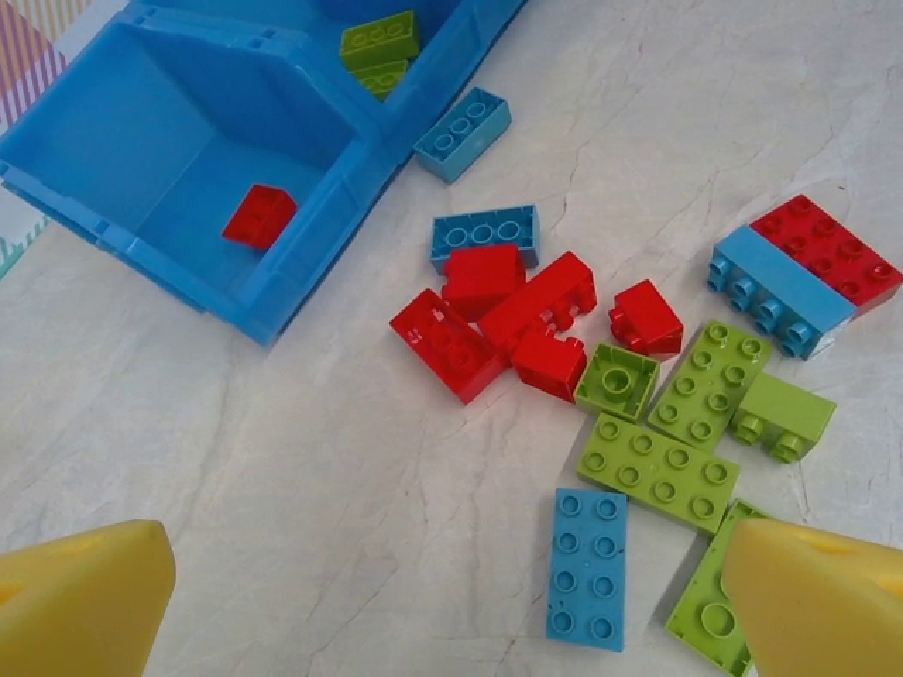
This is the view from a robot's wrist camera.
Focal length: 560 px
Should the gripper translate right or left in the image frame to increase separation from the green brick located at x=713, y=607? Left
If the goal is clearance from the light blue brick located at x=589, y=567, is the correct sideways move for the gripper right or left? Left
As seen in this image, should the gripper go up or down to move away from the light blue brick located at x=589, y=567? Up
